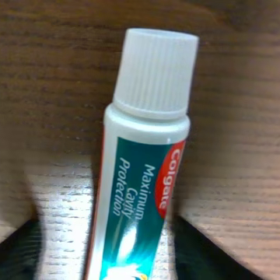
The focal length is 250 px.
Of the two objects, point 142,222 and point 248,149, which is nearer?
point 142,222

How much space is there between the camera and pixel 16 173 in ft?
0.26

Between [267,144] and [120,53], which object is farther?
[267,144]

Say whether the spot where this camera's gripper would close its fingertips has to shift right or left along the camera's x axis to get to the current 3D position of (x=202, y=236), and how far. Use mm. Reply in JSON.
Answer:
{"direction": "right", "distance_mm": 34}

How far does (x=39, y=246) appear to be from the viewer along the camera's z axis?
3.31 inches

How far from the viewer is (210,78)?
0.256 ft

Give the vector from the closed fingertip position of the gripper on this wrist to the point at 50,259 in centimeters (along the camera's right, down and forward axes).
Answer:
(-2.0, 1.5, 0.4)

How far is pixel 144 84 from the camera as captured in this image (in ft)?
0.19

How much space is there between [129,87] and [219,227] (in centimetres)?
7.3

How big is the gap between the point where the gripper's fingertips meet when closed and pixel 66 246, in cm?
1.6

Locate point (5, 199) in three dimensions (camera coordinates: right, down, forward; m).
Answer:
(-0.047, 0.021, 0.083)

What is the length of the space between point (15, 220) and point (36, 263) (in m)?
0.02

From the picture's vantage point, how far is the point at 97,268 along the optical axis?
0.08m

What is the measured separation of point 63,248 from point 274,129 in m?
0.09

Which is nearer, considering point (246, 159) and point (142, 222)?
point (142, 222)

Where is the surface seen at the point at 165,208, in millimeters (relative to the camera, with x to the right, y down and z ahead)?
(7, 19, 71)

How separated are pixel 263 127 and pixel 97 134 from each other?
54mm

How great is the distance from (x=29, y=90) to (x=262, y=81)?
69 millimetres

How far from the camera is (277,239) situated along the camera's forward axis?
11.2 cm

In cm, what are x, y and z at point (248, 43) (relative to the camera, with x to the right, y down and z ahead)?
(3.0, -2.7, 7.6)

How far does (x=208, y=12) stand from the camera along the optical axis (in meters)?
0.07

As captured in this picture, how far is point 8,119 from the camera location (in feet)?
0.23

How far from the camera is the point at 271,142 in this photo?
3.59 inches
